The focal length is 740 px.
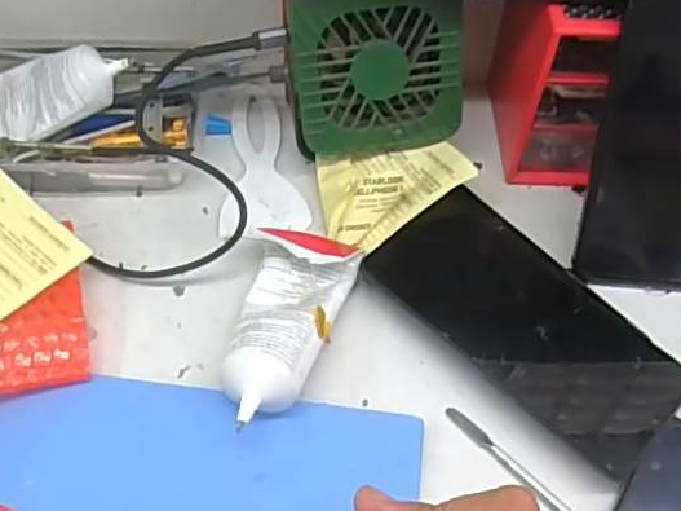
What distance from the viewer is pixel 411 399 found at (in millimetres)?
379

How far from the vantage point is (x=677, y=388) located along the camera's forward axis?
0.37 m

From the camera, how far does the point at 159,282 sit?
418 millimetres

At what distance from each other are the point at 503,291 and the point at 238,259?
0.15m

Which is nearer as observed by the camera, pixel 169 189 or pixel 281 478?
pixel 281 478

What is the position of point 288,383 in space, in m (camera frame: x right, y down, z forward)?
(-0.024, 0.060, 0.347)

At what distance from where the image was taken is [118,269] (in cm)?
42.1

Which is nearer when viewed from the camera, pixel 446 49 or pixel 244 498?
pixel 244 498

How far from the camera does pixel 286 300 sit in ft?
1.31

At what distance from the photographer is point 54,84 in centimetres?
44.4

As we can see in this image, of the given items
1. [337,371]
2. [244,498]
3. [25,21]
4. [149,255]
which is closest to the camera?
[244,498]

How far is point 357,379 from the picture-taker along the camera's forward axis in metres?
0.39

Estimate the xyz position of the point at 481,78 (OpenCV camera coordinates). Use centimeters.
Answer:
(10.0, -12.6, 52.3)

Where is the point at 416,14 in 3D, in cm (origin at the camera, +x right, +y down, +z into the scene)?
(4.2, -13.3, 40.8)

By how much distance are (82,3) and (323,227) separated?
0.21 meters

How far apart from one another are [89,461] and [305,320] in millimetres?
120

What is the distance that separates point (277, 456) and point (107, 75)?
251mm

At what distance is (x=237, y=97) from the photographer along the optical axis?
507 millimetres

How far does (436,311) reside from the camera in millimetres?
396

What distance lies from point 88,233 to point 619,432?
0.31 metres

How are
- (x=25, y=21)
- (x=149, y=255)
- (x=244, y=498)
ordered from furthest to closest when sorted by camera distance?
1. (x=25, y=21)
2. (x=149, y=255)
3. (x=244, y=498)

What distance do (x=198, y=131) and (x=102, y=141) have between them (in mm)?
61

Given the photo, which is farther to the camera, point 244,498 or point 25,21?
point 25,21
